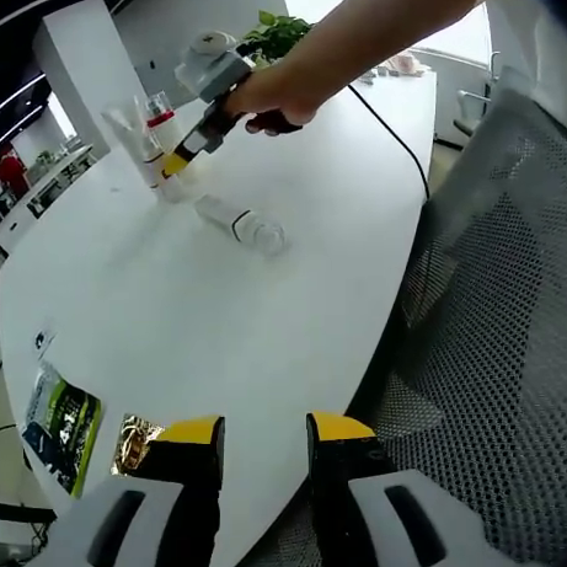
the depth at the green packet at <62, 413>?
Roughly 19.8 centimeters
Range to the bottle at <247, 226>?
Roughly 24.4 centimeters
For my lab report, what is the width of the bottle at <247, 226>?
Roughly 3.2 centimeters
